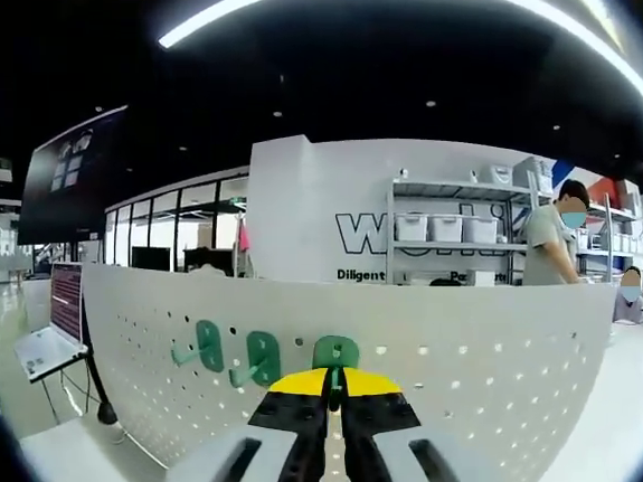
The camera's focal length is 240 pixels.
**Question:** is the pegboard located at column 462, row 364 more distant from the lens than the spot at column 509, row 164
Reply YES or NO.
**Answer:** NO.

**Question:** Determine whether the spot at column 425, row 334 or the spot at column 355, row 413 is closer to the camera.
**Answer:** The spot at column 355, row 413.

**Question:** depth check: the spot at column 271, row 202 beyond the spot at column 435, row 375? Reply YES or NO.
**Answer:** YES.

